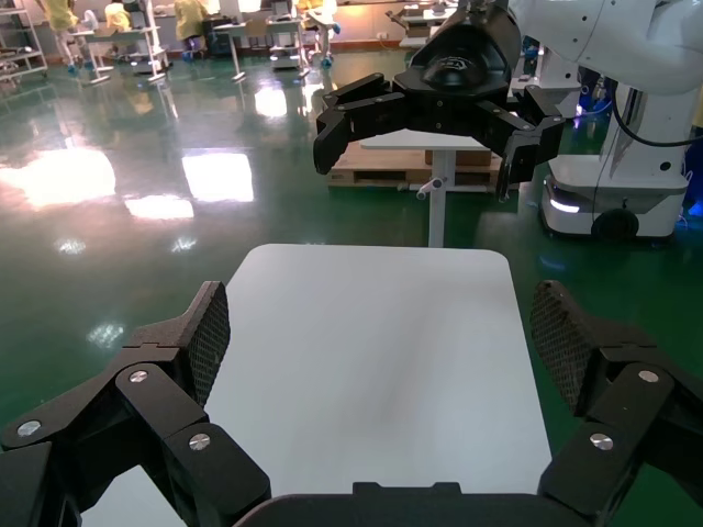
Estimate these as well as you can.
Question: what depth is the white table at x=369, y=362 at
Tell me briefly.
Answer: Looks like 0.777 m.

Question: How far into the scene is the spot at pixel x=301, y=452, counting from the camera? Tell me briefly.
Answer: Maybe 0.633 m.

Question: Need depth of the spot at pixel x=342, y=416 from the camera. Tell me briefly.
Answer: Maybe 0.686 m.

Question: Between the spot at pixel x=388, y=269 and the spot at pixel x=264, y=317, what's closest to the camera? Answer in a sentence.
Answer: The spot at pixel x=264, y=317 is nearer.

